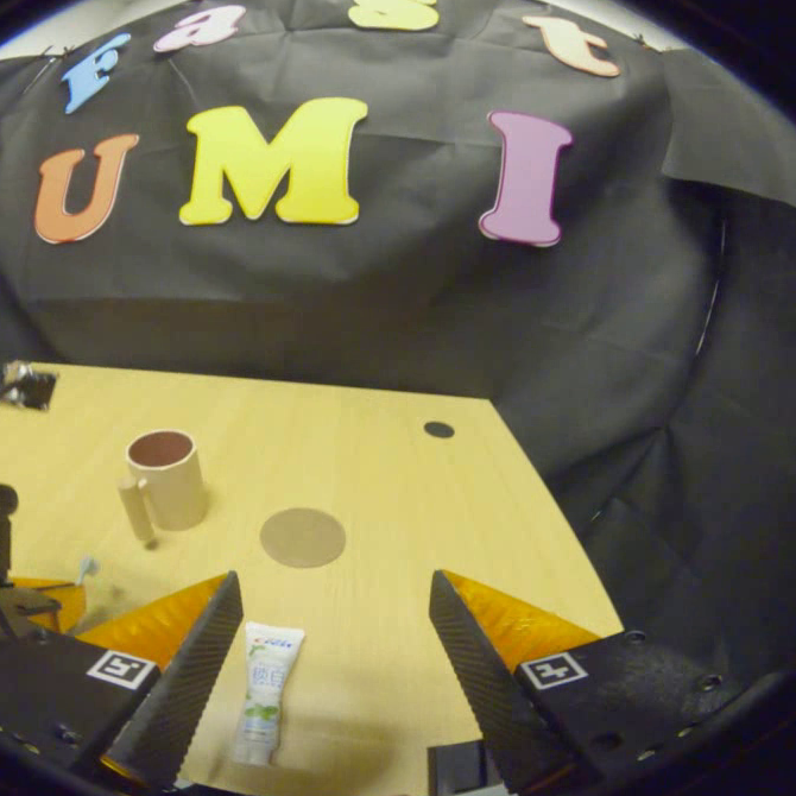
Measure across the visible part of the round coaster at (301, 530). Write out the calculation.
Actual size ≈ 8.6 cm
Opposite edges: (261, 538), (345, 538)
Size in pixels = 345 - 261 = 84 px
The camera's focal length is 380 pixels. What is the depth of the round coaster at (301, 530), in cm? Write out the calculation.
Distance from the camera = focal length × actual size / size in pixels = 380 × 8.6 / 84 = 38.9 cm
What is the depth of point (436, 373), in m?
0.695
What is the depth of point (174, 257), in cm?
60.0
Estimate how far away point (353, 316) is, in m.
0.651
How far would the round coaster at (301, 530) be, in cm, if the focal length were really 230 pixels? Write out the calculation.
Distance from the camera = focal length × actual size / size in pixels = 230 × 8.6 / 84 = 23.5 cm
